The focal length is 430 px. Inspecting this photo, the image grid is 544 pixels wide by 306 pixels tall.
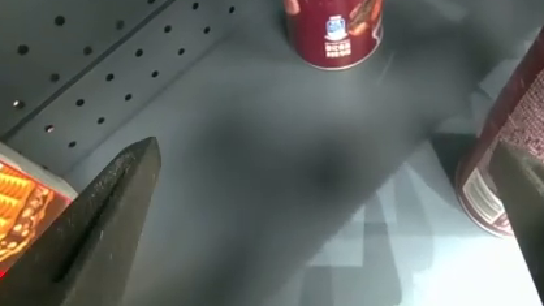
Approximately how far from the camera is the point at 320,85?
29.3cm

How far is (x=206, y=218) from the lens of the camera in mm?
268

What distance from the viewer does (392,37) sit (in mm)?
301

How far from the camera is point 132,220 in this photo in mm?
105

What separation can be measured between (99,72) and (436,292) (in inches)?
9.35

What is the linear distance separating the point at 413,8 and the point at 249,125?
14.7 centimetres

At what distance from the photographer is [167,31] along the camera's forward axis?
11.34 inches

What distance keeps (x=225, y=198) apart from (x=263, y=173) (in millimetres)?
29

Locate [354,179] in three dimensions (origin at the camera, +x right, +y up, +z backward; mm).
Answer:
(51, -16, -262)

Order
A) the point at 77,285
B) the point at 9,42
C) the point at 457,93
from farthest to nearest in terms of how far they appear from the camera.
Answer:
the point at 457,93 → the point at 9,42 → the point at 77,285

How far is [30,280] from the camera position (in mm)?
77

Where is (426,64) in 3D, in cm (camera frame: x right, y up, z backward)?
(10.5, 6.0, -28.8)

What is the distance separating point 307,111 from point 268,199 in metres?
0.07

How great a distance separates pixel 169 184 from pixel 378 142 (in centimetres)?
13.8

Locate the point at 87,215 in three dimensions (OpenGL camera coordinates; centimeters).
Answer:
(-4.0, -1.4, -9.3)

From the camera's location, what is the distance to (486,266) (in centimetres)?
22.8

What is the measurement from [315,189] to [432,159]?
0.244ft

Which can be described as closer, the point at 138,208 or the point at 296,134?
the point at 138,208

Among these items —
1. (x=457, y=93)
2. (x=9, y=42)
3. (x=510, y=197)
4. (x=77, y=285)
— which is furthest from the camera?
(x=457, y=93)

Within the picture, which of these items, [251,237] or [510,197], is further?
[251,237]

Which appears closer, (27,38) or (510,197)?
(510,197)

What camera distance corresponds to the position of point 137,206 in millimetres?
110

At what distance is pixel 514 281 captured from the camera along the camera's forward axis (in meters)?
0.22
